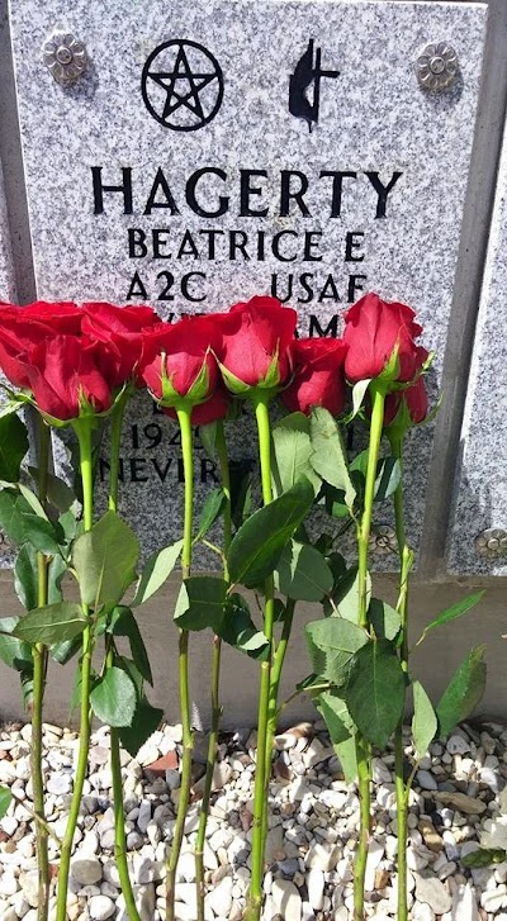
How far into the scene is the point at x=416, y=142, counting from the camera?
0.782 meters
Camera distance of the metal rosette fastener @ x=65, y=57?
0.753 meters
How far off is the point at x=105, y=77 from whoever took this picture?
0.762 meters
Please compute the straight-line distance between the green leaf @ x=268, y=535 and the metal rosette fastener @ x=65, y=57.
0.307 meters
